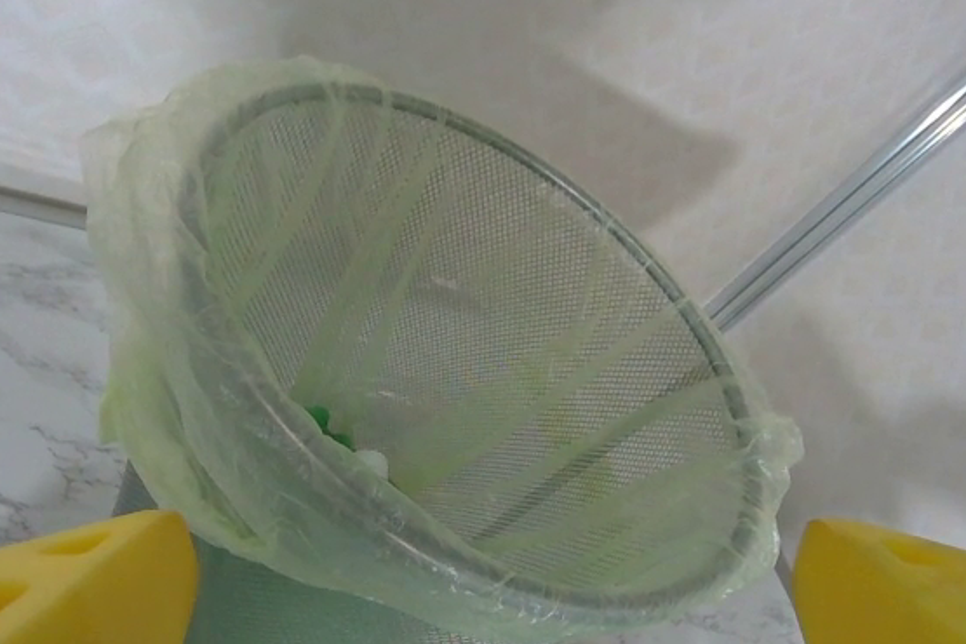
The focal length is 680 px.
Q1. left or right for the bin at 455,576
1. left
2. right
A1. 1.

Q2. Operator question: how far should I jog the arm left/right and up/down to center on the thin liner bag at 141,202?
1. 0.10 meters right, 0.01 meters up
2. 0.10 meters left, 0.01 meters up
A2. 2.

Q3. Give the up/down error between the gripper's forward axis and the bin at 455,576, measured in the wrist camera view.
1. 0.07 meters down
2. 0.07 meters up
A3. 1.

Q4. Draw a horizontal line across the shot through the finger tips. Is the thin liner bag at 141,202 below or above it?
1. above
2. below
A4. 1.

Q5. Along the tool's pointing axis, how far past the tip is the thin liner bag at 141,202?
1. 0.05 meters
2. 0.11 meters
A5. 2.

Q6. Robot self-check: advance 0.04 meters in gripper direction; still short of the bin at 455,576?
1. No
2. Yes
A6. 2.

